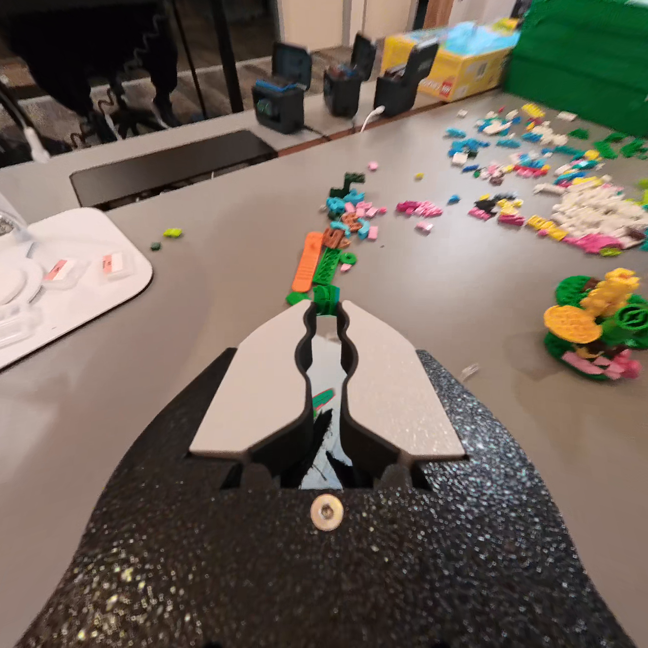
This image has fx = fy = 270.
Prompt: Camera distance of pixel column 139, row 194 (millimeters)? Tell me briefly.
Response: Along the camera's viewing axis, pixel column 139, row 194 is 331 millimeters out.

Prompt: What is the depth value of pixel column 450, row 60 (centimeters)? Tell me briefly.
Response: Pixel column 450, row 60 has a depth from the camera of 47.4 centimeters.

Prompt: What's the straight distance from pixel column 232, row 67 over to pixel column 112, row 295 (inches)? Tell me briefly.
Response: The Euclidean distance from pixel column 232, row 67 to pixel column 112, row 295 measures 76.5 inches.

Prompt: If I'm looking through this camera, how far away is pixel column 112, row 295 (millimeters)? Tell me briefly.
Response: The camera sees pixel column 112, row 295 at a depth of 231 millimeters.

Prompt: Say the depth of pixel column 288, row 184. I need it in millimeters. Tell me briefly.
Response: In this image, the depth of pixel column 288, row 184 is roughly 343 millimeters.

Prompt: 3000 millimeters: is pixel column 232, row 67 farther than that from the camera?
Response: No.

